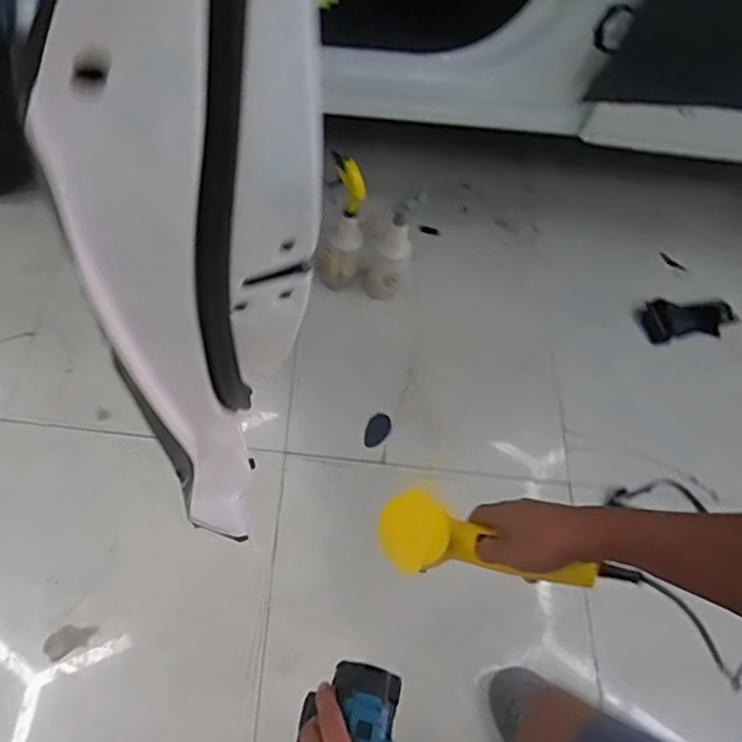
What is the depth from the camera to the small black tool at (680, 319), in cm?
147.4
